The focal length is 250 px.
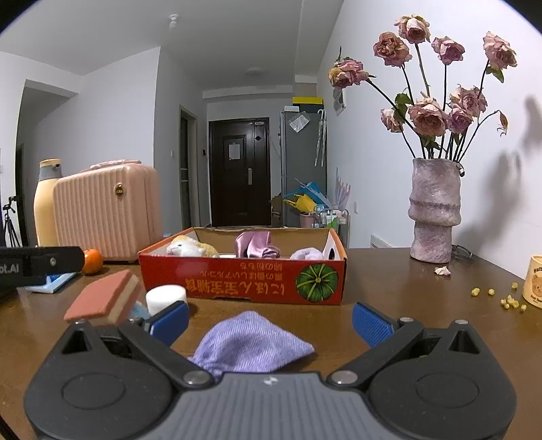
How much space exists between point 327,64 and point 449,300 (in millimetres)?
3056

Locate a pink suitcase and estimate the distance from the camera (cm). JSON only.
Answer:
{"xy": [108, 210], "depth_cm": 50.0}

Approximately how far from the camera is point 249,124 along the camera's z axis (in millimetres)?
4499

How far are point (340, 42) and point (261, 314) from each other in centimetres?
246.8

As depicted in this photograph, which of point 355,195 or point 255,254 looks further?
point 355,195

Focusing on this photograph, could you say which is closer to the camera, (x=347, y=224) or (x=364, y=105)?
(x=364, y=105)

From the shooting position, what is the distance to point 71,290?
1.254 ft

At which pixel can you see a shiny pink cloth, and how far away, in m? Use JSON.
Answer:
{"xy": [254, 244], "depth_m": 0.385}

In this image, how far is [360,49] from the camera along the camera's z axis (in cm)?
129.9

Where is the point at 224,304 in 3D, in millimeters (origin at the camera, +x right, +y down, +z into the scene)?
(-71, 89, 364)

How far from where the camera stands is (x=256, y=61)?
2.981 metres

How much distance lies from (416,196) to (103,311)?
0.613m

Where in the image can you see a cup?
[534, 281]

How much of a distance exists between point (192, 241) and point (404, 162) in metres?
1.041

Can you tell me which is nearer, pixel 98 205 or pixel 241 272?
pixel 241 272

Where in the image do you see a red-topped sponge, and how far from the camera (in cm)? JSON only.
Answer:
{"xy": [103, 298], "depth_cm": 22.3}

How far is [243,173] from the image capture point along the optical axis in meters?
4.753

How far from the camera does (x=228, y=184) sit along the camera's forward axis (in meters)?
4.803

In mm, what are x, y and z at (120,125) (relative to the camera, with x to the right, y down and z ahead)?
(-1830, -1439, 2385)

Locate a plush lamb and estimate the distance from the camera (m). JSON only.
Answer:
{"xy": [190, 248], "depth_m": 0.401}

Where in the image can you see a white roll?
(166, 298)

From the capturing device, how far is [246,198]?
4.880 meters

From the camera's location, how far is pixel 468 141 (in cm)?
53.9
